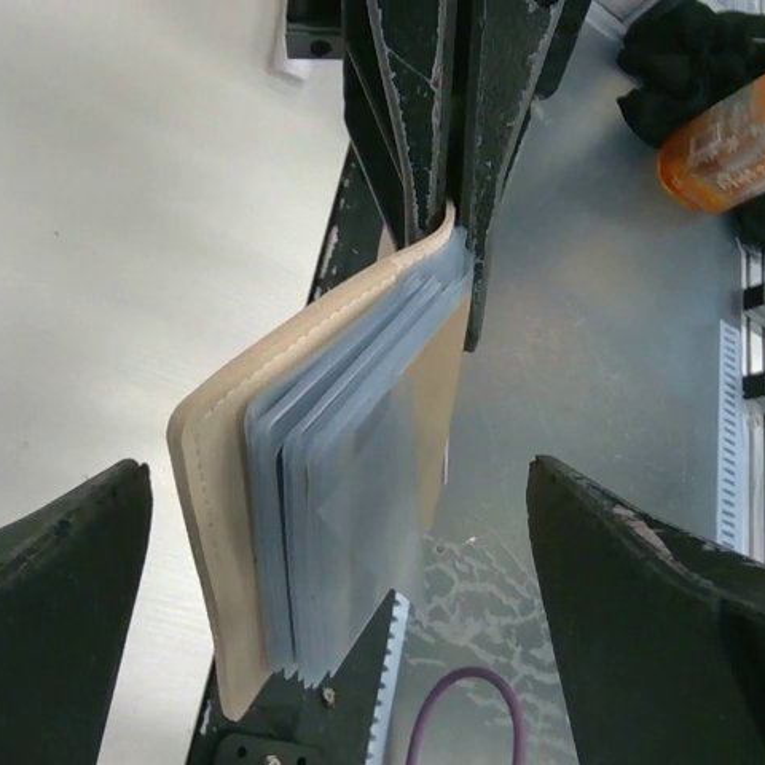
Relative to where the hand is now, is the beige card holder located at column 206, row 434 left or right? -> left
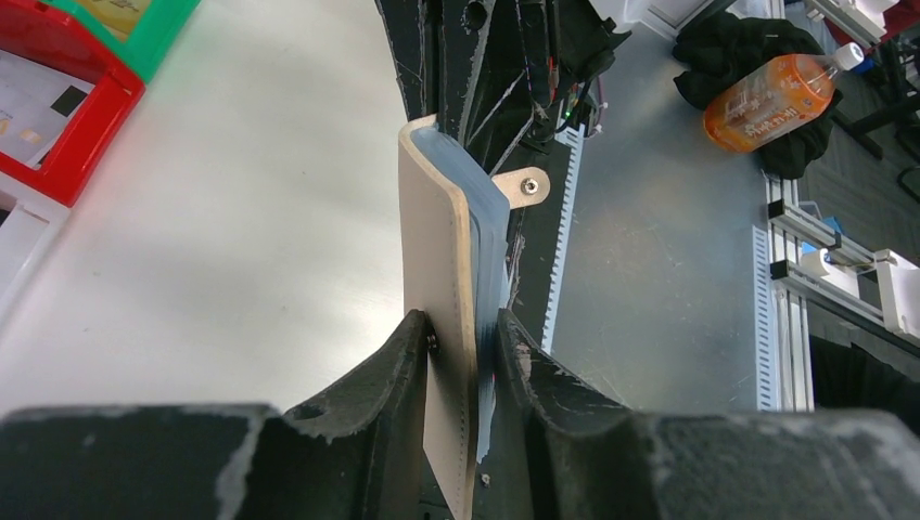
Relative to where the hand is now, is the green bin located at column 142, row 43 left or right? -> left
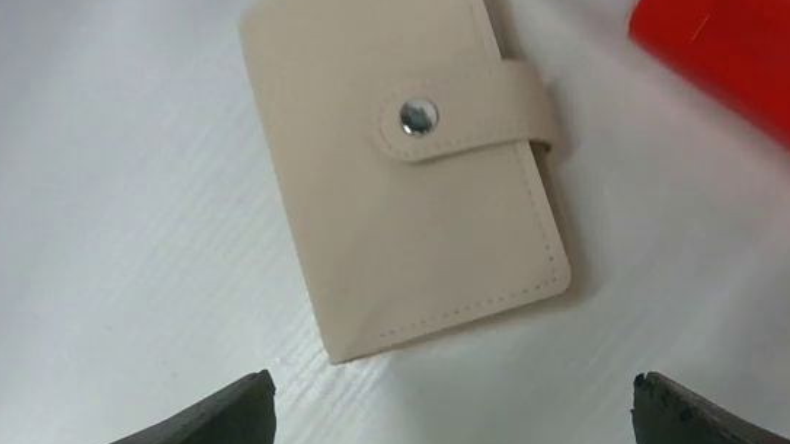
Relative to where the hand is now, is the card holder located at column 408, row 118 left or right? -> left
